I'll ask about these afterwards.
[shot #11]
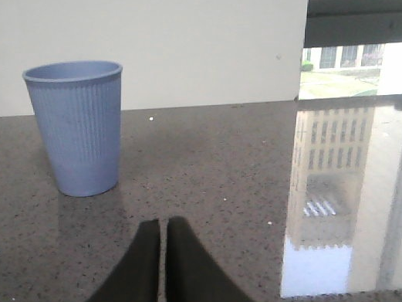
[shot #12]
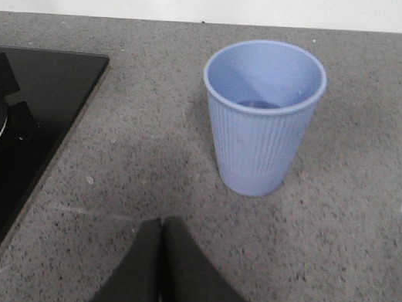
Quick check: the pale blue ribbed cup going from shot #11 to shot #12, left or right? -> right
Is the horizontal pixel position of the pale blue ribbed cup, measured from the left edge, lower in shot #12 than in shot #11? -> no
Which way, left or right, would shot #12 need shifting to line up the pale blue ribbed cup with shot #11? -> left
